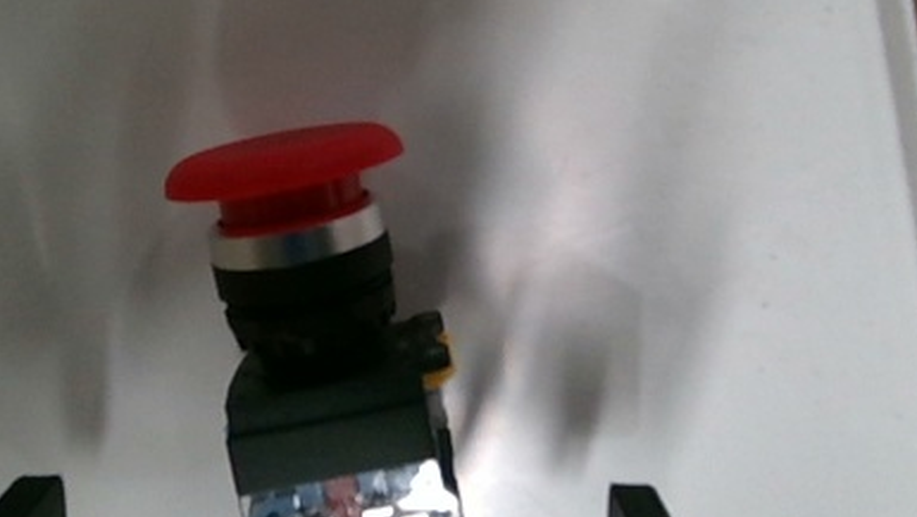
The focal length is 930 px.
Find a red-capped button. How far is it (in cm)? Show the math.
Pixel: (287, 179)
Edges: (179, 200), (390, 161)
Size in pixels = sqrt((390 - 179)^2 + (200 - 161)^2) = 215 px
Physical size ≈ 3.4 cm
Depth = focal length * physical size / size in pixels = 930 * 3.4 / 215 = 14.7 cm
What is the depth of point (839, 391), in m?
0.177
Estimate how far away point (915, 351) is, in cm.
17.6
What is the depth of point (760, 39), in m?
0.172
